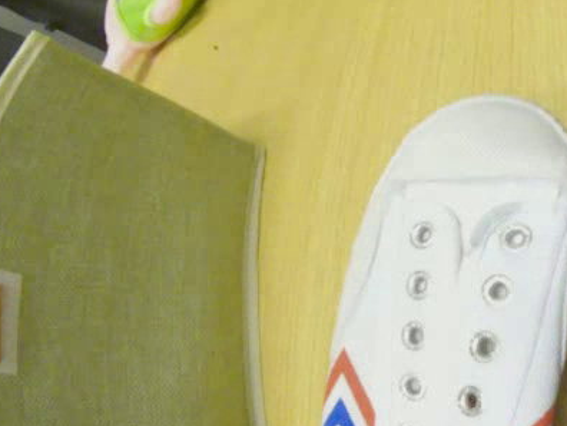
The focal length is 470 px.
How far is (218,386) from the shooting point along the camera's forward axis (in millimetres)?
227

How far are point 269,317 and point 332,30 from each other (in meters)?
0.232

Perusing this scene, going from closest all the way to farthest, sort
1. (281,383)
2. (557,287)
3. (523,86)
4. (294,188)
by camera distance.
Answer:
(557,287), (523,86), (281,383), (294,188)

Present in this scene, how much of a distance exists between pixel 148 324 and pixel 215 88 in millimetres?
266

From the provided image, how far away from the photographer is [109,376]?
185mm

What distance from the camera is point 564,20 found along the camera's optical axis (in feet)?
0.658

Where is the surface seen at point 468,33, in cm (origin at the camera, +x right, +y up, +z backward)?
(9.2, 12.1, -23.9)

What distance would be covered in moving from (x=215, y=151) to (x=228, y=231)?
0.173 feet

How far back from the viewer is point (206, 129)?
0.270 metres

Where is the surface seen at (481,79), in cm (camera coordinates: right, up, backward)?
(9.2, 8.1, -21.7)

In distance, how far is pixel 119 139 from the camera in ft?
0.725

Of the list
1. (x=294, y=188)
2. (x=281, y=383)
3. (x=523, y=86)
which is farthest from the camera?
(x=294, y=188)

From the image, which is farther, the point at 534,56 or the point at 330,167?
the point at 330,167

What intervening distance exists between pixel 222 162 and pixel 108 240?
3.63 inches

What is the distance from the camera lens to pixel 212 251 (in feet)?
0.828

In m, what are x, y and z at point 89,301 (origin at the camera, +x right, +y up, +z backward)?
(-0.088, -0.036, -0.189)

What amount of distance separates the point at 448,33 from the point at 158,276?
21.4cm

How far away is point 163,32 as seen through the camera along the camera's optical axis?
1.822 ft

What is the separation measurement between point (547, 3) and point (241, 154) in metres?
0.201

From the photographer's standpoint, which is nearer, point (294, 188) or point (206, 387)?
point (206, 387)

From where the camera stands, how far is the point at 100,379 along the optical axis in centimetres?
18.1

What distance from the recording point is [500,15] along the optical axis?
23.1 cm

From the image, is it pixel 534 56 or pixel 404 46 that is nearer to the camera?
pixel 534 56
